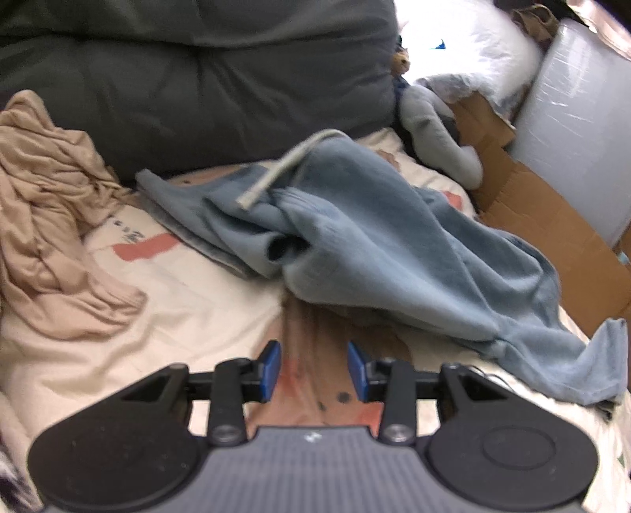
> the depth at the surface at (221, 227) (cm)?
Around 27 cm.
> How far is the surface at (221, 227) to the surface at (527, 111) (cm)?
approx 78 cm
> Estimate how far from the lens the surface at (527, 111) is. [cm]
Close to 51 cm.
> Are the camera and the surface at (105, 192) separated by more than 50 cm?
No
